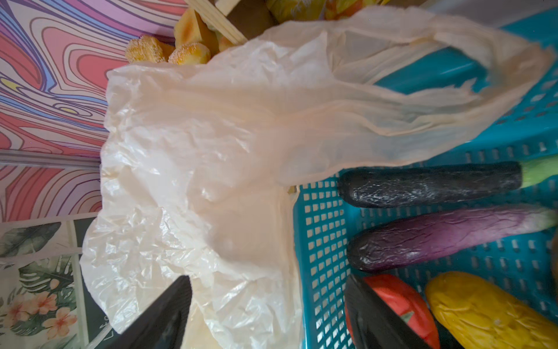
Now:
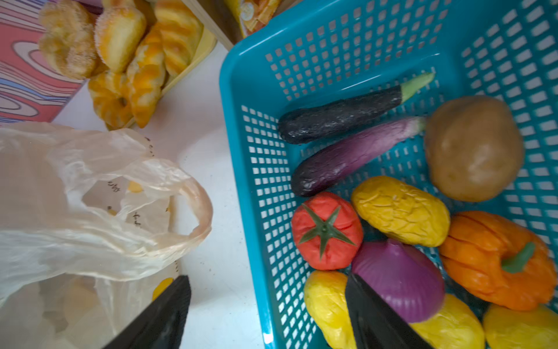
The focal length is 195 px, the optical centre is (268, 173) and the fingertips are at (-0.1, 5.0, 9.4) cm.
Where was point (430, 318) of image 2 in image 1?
out of view
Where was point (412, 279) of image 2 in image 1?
out of view
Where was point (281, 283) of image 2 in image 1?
out of view
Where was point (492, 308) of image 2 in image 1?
out of view
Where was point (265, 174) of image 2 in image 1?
[319, 234]
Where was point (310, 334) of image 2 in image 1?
out of view
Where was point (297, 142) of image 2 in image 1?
[360, 206]
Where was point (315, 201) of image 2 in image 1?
[378, 291]
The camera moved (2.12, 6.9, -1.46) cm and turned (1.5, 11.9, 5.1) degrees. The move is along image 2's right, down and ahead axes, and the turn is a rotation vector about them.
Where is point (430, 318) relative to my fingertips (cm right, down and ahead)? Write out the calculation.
In image 1: out of view, so can't triangulate
Depth by eye ~ 16.3 cm
Right of the camera ~ 13.6 cm
Down from the camera ~ 11.3 cm
From the fingertips = (right, down, depth) - fingertips = (13.6, 11.3, 16.3) - (-0.1, 5.0, 9.4) = (13.7, 6.3, 6.9) cm
If I closed now, would that point be between the fingertips? no
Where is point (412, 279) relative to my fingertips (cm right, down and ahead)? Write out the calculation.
In image 1: out of view, so can't triangulate
Depth by eye ~ 16.8 cm
Right of the camera ~ 12.5 cm
Down from the camera ~ 8.6 cm
From the fingertips = (right, down, depth) - fingertips = (12.5, 8.6, 16.8) - (-0.1, 5.0, 9.4) = (12.6, 3.6, 7.4) cm
If I closed now, would that point be between the fingertips? no
